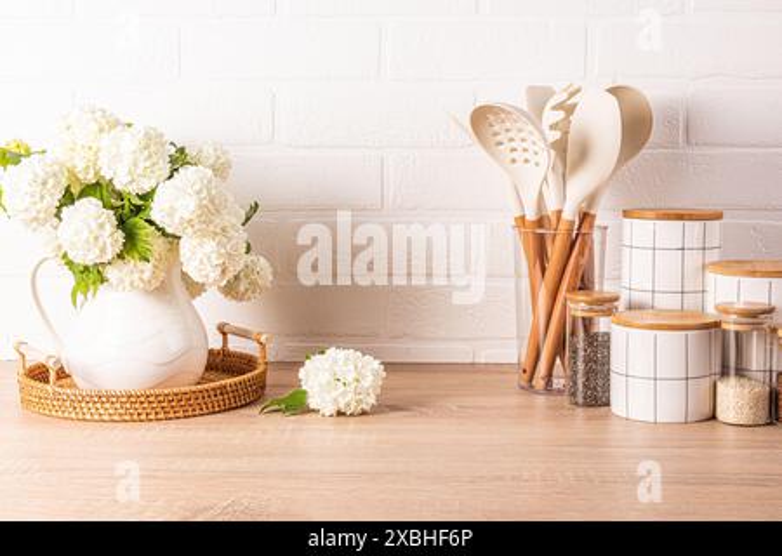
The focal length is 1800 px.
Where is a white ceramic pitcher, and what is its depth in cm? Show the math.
Location: (132, 337)
Endpoints: (49, 332), (207, 341)
Span in the image = sqrt((207 - 49)^2 + (341 - 332)^2) = 158 px
Actual span: about 15.9 cm
Depth = focal length * actual span / span in the image = 1800 * 15.9 / 158 = 181.1 cm
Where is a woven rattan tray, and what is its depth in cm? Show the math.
Location: (148, 403)
Endpoints: (19, 397), (265, 377)
Span in the image = sqrt((265 - 19)^2 + (397 - 377)^2) = 247 px
Actual span: about 24.7 cm
Depth = focal length * actual span / span in the image = 1800 * 24.7 / 247 = 180.0 cm
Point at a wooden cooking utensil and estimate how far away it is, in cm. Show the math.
Location: (583, 245)
Endpoints: (534, 384), (642, 92)
Span in the image = sqrt((642 - 534)^2 + (384 - 92)^2) = 311 px
Actual span: about 33.6 cm
Depth = focal length * actual span / span in the image = 1800 * 33.6 / 311 = 194.5 cm
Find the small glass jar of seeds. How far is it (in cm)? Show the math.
Location: (746, 364)
Endpoints: (746, 424), (748, 303)
Span in the image = sqrt((748 - 746)^2 + (424 - 303)^2) = 121 px
Actual span: about 12.0 cm
Depth = focal length * actual span / span in the image = 1800 * 12.0 / 121 = 178.5 cm
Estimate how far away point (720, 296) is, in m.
1.82
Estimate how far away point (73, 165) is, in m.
1.79
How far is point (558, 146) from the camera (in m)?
1.92
